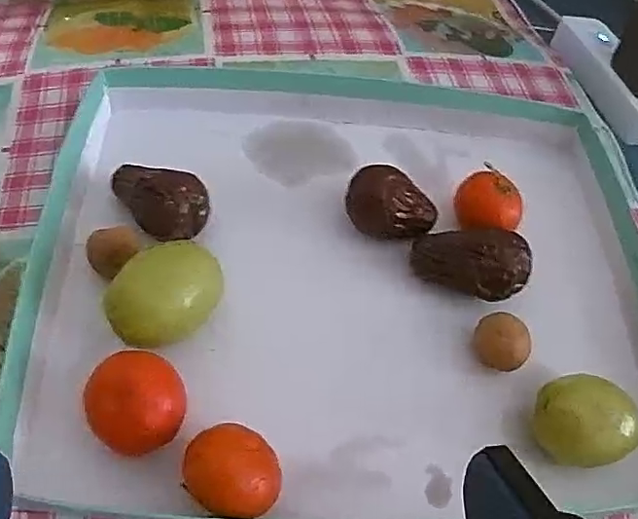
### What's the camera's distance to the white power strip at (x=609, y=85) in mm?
381 mm

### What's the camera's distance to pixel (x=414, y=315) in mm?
268 mm

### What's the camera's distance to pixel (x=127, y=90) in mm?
312 mm

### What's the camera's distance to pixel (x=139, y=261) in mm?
226 mm

